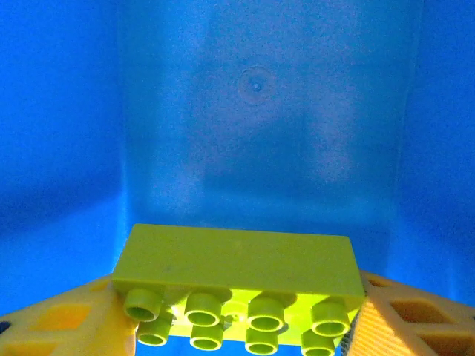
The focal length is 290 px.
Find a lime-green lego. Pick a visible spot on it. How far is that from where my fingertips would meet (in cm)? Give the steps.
Where the fingertips would meet: at (238, 288), depth ≈ 9.3 cm
Lime-green lego: at (263, 289), depth ≈ 7.4 cm
Ahead = object depth - fingertip depth = 7.4 - 9.3 = -1.9 cm
Right of the fingertips ≈ 0.6 cm
Down from the fingertips ≈ -0.7 cm
Distance = √(ahead² + right² + down²) = √((-1.9)² + 0.6² + (-0.7)²) = 2.1 cm
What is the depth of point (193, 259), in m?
0.080
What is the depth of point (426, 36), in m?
0.114
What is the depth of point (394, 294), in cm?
7.3
